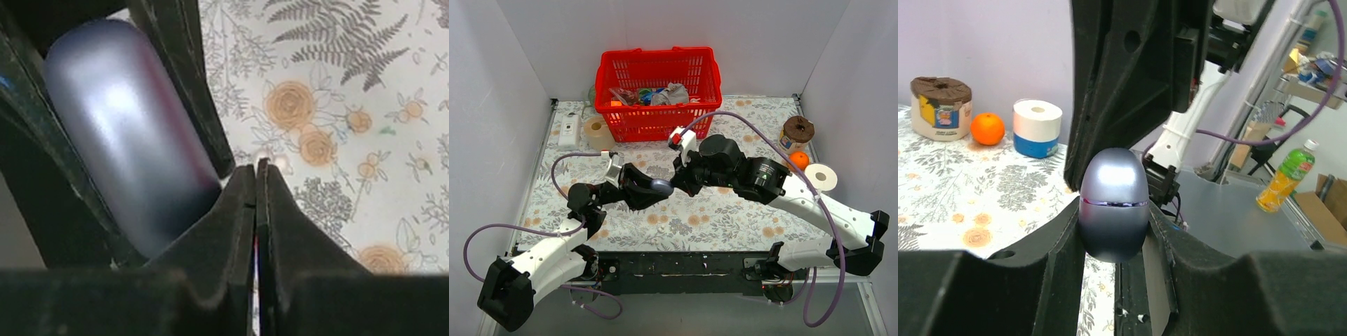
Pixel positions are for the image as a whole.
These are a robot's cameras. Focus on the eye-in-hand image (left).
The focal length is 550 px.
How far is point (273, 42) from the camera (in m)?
0.459
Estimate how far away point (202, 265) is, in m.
0.081
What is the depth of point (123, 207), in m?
0.125
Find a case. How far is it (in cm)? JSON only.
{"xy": [123, 128], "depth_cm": 12.0}
